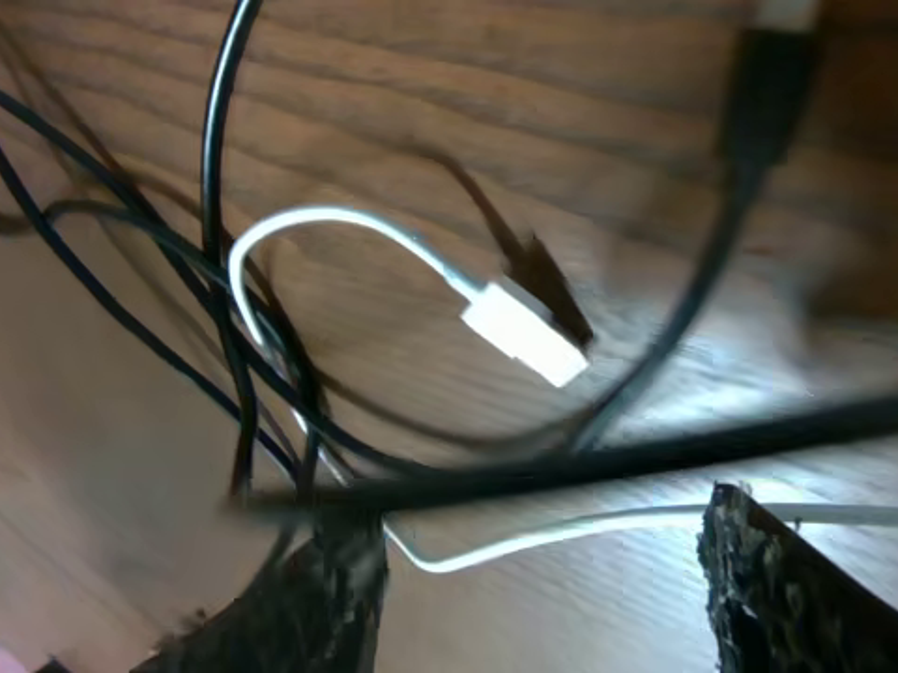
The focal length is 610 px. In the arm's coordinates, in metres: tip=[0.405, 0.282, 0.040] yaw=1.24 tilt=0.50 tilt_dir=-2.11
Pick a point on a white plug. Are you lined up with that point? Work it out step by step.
White plug: at (506, 315)
Where the gripper would land: (631, 428)
Offset right in the picture ≈ -0.026 m
Offset up in the picture ≈ 0.026 m
Picture right, in the arm's axes = (cos(yaw), sin(yaw)) = (cos(1.24), sin(1.24)) = (0.325, 0.946)
Picture up, in the arm's axes = (-sin(yaw), cos(yaw)) = (-0.946, 0.325)
Move = offset right × picture right + offset up × picture up = -0.026 × (0.325, 0.946) + 0.026 × (-0.946, 0.325) = (-0.033, -0.016) m
Goal = tip + move = (0.405, 0.282) + (-0.033, -0.016) = (0.372, 0.266) m
Distance to move = √((-0.033)² + (-0.016)²) = 0.037 m
Lined up (within 0.02 m)? 0.037 ≥ 0.02, so no
